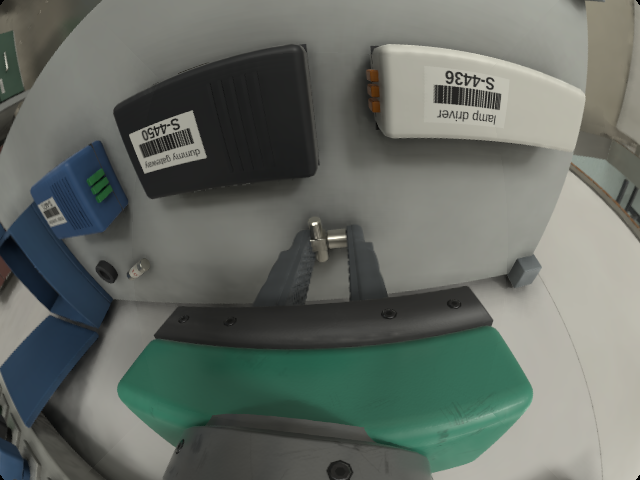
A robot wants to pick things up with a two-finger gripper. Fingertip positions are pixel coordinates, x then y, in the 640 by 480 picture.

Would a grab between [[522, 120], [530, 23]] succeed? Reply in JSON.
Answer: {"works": false, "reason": "finger_hits_object"}

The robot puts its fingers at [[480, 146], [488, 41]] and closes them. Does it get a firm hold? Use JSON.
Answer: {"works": true}

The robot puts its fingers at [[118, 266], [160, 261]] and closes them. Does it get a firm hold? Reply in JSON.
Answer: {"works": false, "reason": "blocked"}

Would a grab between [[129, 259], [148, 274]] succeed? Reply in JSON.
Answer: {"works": true}

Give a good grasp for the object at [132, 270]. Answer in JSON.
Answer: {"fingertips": [[128, 257], [148, 275]]}

